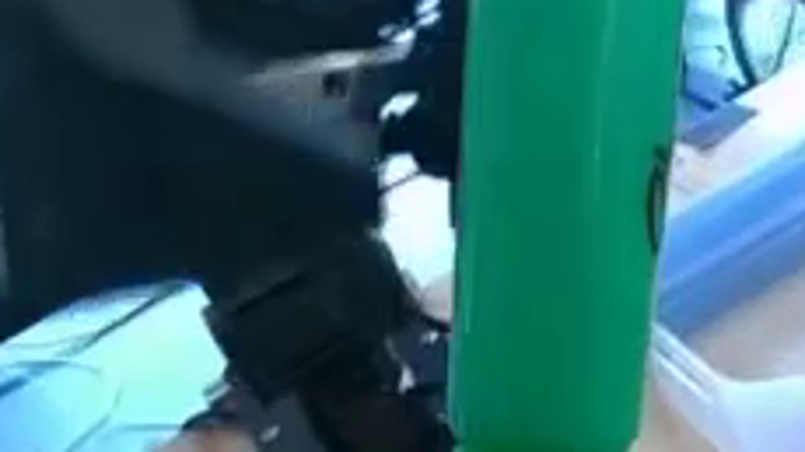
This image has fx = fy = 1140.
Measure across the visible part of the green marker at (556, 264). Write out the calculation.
True size ≈ 1.4 cm
Edge pixels: (459, 258), (651, 270)
Apparent size = √((651 - 459)² + (270 - 258)²) = 192 px
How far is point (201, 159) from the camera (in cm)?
17.0
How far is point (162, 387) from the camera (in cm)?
266.5
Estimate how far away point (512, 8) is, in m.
0.079
